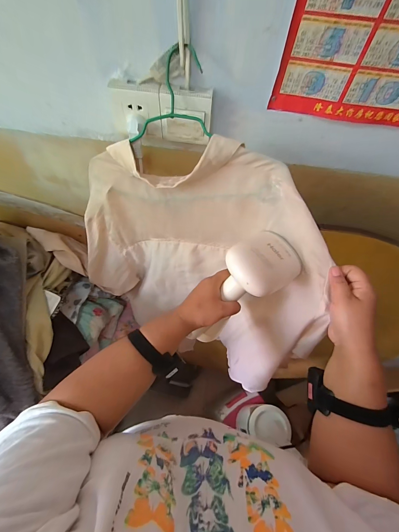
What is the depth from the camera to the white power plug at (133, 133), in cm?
45.2
